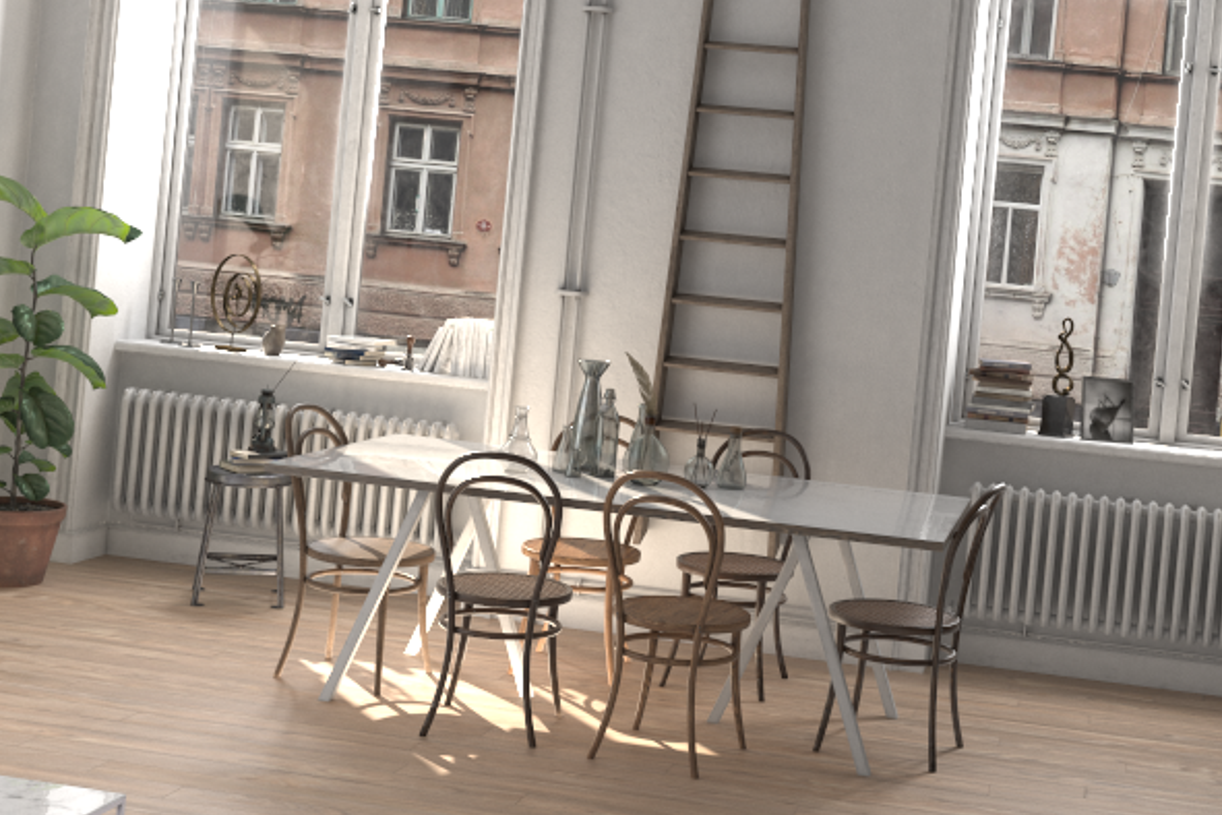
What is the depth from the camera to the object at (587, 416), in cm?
646.0
